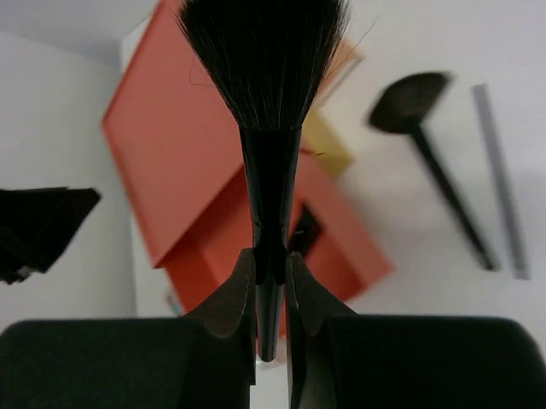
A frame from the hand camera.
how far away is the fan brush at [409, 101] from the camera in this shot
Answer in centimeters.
31.0
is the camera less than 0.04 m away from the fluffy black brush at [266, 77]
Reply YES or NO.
NO
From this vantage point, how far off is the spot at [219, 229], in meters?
0.368
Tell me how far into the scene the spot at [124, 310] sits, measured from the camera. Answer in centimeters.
72.4
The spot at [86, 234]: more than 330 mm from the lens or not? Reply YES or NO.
YES
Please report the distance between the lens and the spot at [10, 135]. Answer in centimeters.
60.8
